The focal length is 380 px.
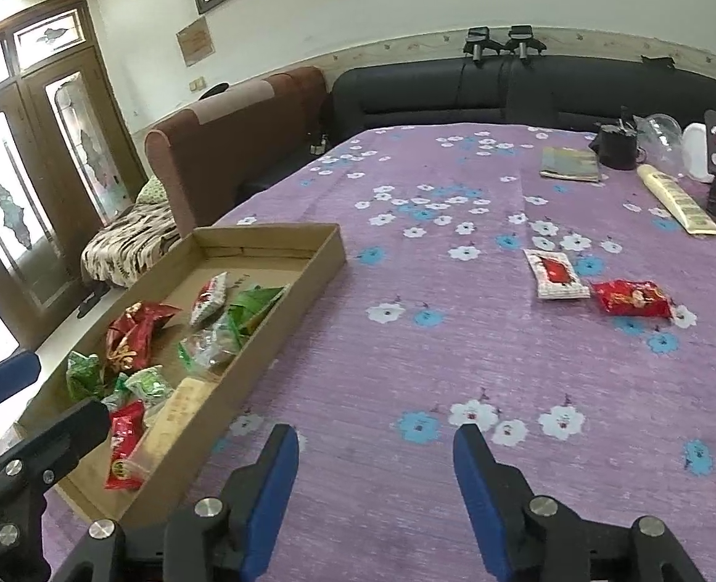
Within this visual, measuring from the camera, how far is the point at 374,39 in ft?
5.102

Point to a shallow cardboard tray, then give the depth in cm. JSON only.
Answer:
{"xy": [317, 268], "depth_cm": 30.3}

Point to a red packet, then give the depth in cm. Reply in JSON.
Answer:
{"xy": [632, 299], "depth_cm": 21.1}

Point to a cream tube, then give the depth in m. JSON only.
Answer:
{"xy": [678, 200], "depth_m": 0.293}

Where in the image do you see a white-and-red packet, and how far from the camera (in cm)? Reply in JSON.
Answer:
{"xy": [555, 274], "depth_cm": 25.0}

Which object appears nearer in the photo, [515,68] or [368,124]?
[515,68]

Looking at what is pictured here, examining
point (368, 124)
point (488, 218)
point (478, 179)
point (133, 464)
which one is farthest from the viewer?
point (368, 124)

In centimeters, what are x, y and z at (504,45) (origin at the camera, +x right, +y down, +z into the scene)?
(57.3, -102.5, 123.1)

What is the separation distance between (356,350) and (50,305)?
309.6 cm

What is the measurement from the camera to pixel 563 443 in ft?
0.537

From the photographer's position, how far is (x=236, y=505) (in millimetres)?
73

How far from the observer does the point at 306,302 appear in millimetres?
298

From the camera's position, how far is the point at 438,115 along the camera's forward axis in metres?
1.392

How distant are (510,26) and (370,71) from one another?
654 millimetres

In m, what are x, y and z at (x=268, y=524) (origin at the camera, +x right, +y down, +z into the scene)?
(-0.022, 0.054, 0.076)

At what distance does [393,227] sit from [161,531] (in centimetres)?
34.8

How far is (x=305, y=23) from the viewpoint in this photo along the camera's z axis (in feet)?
5.366

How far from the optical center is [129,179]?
2.825 m

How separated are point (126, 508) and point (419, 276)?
0.867 feet

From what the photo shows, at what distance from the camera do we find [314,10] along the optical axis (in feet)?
5.149

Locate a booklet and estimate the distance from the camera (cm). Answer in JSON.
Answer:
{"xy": [570, 163], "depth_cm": 43.1}

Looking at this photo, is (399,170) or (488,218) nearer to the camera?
(488,218)
